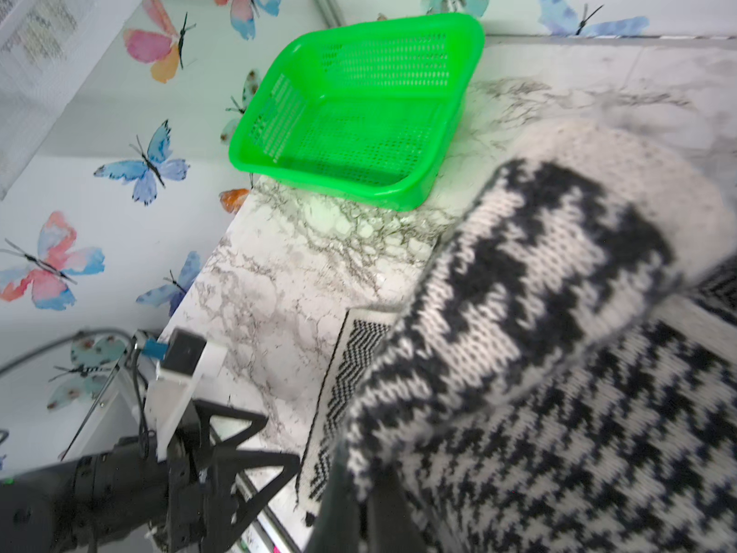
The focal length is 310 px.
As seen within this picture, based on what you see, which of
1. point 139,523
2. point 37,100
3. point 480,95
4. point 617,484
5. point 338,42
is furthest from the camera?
point 338,42

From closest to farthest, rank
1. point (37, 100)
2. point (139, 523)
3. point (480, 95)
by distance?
1. point (139, 523)
2. point (37, 100)
3. point (480, 95)

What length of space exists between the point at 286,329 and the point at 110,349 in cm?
39.0

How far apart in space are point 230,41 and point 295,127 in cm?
17.3

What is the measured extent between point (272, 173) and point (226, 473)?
1.190 feet

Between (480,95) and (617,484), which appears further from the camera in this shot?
(480,95)

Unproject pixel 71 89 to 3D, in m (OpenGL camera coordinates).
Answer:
(-0.295, 0.172, -0.289)

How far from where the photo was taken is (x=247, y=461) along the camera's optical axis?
0.238 metres

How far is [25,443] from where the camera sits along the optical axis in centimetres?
50.5

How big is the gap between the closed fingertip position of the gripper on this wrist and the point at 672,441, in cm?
16.5

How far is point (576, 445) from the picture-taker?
0.164 metres

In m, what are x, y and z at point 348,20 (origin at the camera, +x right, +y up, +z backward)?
(-0.046, 0.513, -0.657)

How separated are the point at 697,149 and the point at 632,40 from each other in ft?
0.587

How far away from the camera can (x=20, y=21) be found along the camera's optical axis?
24.5 centimetres

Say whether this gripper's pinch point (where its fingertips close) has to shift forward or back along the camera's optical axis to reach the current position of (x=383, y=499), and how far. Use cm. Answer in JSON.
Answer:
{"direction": "back", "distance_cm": 2.8}

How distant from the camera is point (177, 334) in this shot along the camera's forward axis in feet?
0.796

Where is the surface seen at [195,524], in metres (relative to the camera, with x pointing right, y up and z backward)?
(-0.123, -0.164, -0.213)

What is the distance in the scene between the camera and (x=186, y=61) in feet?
1.658

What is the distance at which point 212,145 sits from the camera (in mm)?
585

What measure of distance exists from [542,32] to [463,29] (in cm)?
18.0

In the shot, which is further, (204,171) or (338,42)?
(204,171)

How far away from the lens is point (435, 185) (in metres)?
0.448

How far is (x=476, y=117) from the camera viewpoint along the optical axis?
0.462 m

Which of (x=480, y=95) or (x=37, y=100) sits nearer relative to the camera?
(x=37, y=100)

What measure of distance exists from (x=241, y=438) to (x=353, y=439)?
0.286m

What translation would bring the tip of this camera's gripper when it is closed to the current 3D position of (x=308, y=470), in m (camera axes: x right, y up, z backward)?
(-0.071, -0.174, -0.285)

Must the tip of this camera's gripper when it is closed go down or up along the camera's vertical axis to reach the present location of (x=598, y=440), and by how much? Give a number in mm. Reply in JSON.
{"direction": "down", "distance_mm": 28}
